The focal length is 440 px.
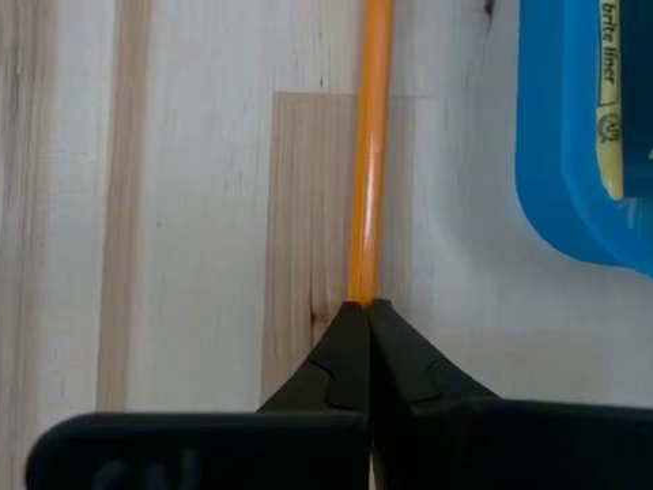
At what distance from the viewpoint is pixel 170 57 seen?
114 millimetres

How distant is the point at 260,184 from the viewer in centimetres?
11.4

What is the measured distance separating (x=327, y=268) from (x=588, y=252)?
6.1 cm

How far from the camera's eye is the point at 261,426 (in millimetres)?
34

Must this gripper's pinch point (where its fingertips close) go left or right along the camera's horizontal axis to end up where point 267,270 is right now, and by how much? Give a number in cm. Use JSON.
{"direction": "left", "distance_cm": 2.3}

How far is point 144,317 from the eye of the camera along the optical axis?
0.372 ft

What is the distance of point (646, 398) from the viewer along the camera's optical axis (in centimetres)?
11.3

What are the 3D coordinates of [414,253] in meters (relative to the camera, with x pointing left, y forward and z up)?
(-0.023, 0.114, -0.002)

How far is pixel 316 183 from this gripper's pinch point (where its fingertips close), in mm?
37

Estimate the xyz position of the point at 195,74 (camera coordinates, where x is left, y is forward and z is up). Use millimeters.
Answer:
(35, 114, 45)

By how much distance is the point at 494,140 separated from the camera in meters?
0.114

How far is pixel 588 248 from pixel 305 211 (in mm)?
66

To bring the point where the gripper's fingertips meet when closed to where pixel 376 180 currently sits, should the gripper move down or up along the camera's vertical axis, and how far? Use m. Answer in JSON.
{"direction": "up", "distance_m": 0.035}

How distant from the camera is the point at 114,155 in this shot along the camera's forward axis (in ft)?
0.374

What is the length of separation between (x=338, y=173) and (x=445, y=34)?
46mm

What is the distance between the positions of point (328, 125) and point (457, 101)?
3.4 centimetres

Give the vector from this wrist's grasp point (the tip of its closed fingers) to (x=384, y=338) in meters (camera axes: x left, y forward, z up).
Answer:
(-0.003, -0.028, 0.001)

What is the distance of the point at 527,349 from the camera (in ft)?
0.372

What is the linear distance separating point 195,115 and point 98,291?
0.053m

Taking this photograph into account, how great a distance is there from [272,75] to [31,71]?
0.213 ft

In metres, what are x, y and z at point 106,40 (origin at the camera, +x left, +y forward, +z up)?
(0.059, 0.114, 0.055)

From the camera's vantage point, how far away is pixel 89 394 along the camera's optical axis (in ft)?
0.371
